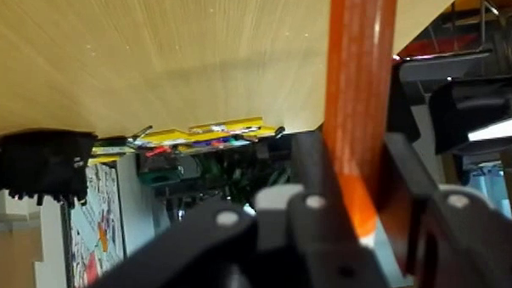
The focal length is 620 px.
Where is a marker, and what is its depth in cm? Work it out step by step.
Pixel: (367, 4)
Edge pixels: (329, 35), (393, 39)
Span in pixels = √((393 − 329)² + (39 − 35)²) = 64 px
Actual span ≈ 1.5 cm
Distance from the camera = focal length × actual span ÷ span in pixels = 620 × 1.5 ÷ 64 = 14.5 cm
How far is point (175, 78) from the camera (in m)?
1.019
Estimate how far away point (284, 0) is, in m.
0.708
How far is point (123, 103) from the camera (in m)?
1.165
